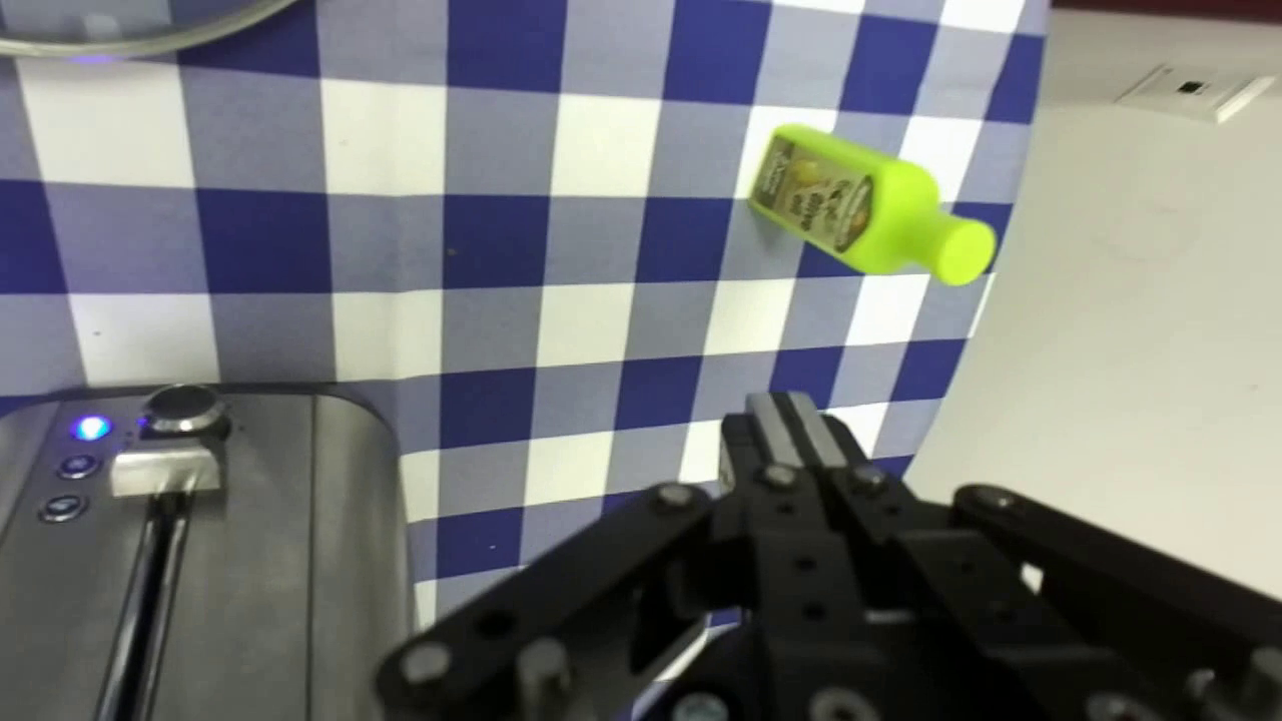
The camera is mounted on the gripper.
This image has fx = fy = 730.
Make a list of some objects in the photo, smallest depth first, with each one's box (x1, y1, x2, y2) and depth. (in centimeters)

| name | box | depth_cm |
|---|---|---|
| silver metal toaster | [0, 386, 413, 721] | 20.8 |
| lime green bottle | [749, 124, 996, 285] | 25.0 |
| blue white checkered tablecloth | [0, 0, 1047, 621] | 30.0 |
| white wall outlet | [1116, 64, 1274, 123] | 74.4 |

